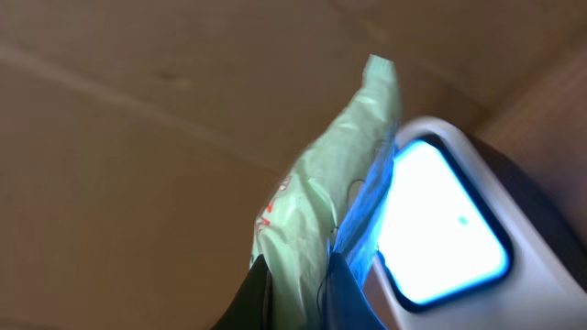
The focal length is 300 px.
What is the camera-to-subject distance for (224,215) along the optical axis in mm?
341

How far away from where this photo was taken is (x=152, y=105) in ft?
0.798

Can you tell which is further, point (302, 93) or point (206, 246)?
point (206, 246)

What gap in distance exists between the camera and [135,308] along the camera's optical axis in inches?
20.42

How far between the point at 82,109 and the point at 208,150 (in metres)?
0.107

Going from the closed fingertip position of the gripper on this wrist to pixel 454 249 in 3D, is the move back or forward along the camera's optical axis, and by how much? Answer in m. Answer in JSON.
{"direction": "forward", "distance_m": 0.054}

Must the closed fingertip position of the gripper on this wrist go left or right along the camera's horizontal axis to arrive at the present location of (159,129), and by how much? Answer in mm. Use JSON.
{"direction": "left", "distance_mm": 117}

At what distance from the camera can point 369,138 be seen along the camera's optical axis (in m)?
0.107

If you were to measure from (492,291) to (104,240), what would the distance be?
1.338 ft

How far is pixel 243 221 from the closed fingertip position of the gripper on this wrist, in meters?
0.261

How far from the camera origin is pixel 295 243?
0.271 feet

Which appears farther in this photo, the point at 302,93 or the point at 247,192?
the point at 247,192

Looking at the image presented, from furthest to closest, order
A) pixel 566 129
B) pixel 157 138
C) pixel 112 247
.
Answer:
pixel 112 247, pixel 157 138, pixel 566 129

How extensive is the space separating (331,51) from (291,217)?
0.163 metres

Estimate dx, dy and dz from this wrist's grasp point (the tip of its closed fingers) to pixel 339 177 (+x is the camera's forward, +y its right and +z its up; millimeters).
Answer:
(0, 16, 30)

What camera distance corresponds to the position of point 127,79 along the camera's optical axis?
0.228 metres

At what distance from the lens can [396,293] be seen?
0.176m

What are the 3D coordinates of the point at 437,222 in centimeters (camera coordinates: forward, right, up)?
(15.9, 7.7, -3.0)

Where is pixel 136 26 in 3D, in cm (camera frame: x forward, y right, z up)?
(20.2, -10.8, 9.6)

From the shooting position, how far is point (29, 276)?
0.433 m

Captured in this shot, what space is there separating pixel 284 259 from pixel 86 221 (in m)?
0.357

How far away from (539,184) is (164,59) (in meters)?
0.270

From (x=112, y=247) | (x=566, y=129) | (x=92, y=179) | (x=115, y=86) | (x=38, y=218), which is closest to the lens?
(x=566, y=129)

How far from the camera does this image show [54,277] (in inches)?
17.19

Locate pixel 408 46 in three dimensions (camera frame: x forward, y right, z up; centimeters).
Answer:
(21.1, 8.1, 8.5)

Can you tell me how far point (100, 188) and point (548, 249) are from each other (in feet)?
1.174
